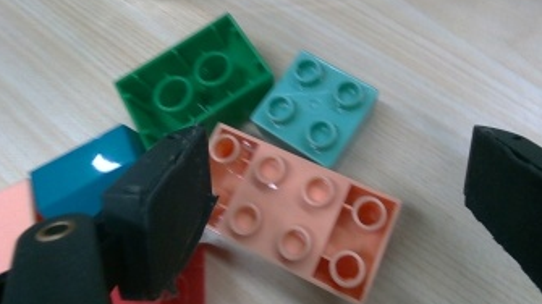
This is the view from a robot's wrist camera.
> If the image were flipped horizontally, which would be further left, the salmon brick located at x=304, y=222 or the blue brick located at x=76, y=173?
the salmon brick
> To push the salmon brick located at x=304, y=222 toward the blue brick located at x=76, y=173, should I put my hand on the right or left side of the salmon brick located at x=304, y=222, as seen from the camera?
right
